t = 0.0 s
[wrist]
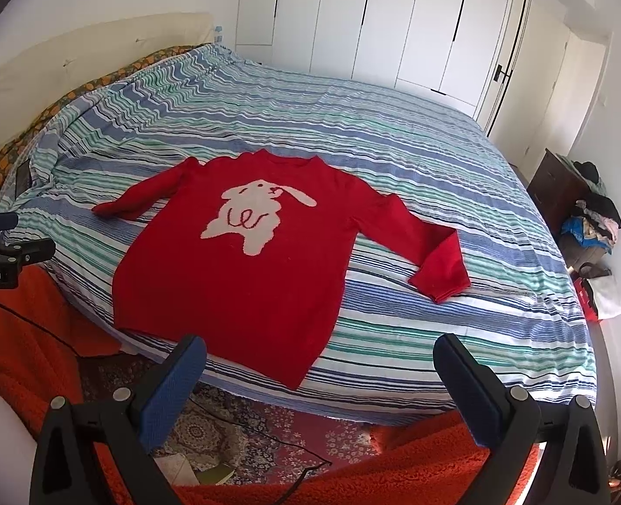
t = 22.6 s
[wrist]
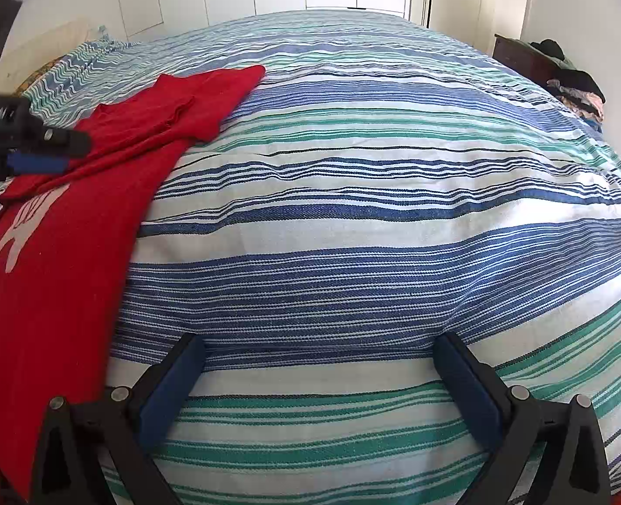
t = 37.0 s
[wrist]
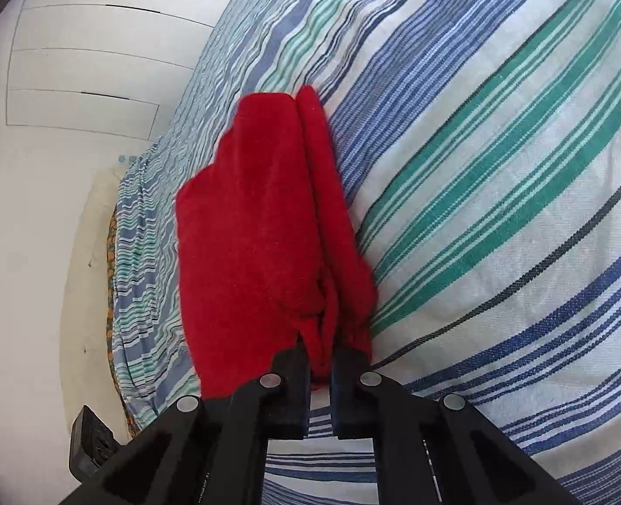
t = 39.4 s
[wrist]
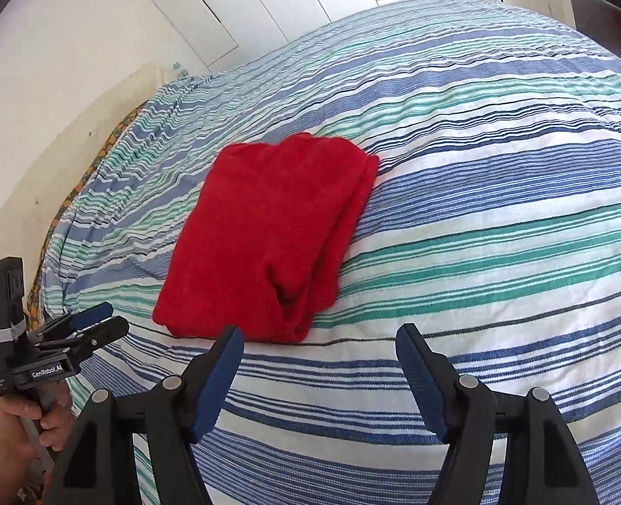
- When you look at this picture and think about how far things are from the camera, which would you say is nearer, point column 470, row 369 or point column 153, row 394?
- point column 153, row 394
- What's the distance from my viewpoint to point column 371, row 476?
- about 9.3 cm
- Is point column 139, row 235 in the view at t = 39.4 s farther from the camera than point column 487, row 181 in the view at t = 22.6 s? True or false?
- true
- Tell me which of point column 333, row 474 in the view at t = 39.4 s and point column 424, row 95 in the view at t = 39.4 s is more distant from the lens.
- point column 424, row 95 in the view at t = 39.4 s
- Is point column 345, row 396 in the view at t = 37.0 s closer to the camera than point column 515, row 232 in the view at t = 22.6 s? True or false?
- true
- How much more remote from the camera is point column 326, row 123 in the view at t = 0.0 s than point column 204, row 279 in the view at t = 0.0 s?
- about 46.0 cm
